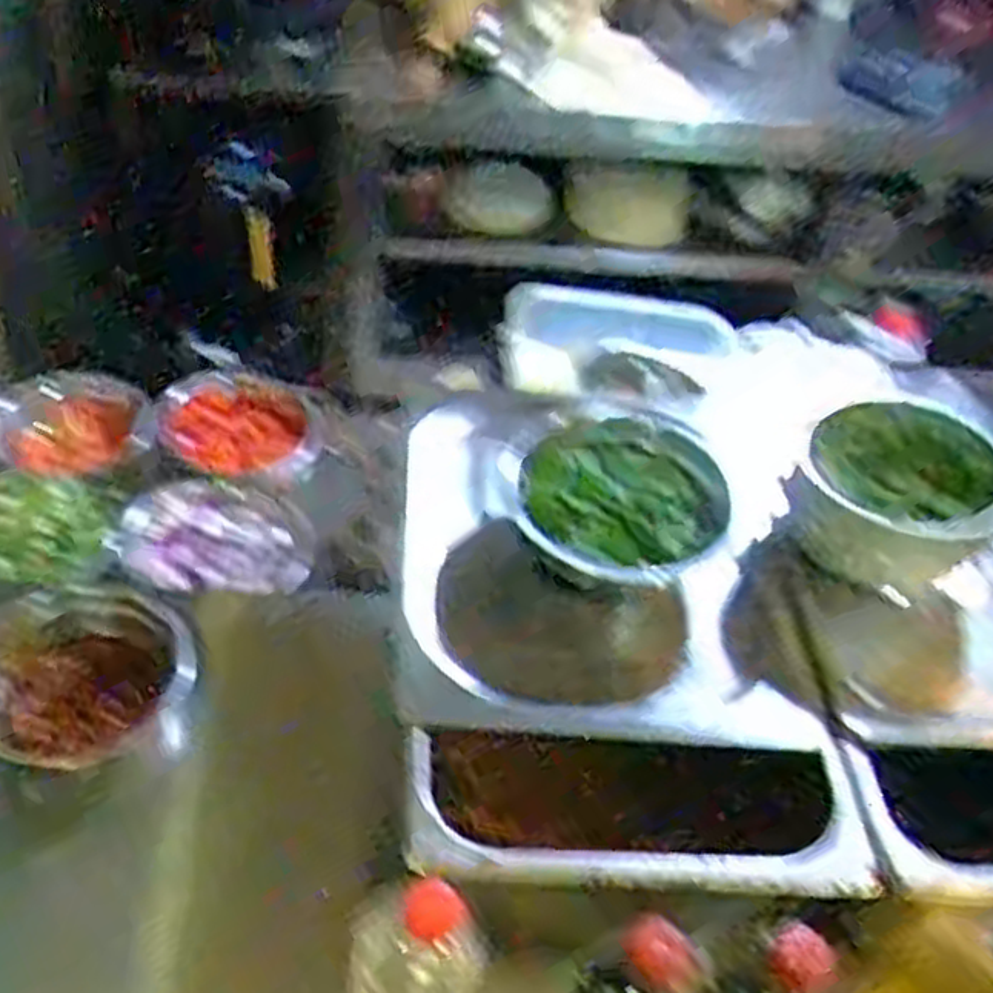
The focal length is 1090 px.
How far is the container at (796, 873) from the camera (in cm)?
63.8
